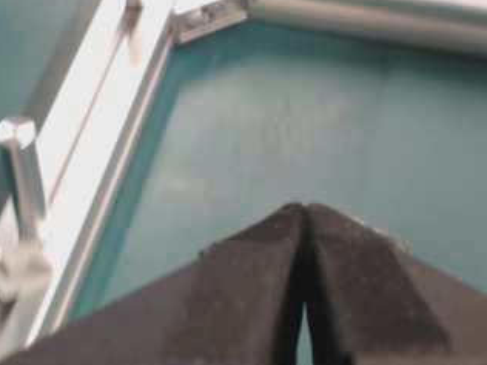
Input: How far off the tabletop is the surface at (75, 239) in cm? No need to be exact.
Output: approximately 3 centimetres
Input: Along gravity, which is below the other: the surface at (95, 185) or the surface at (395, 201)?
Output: the surface at (395, 201)
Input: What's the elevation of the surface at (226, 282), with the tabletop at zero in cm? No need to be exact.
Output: approximately 24 centimetres
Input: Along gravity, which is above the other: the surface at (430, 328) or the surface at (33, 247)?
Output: the surface at (430, 328)
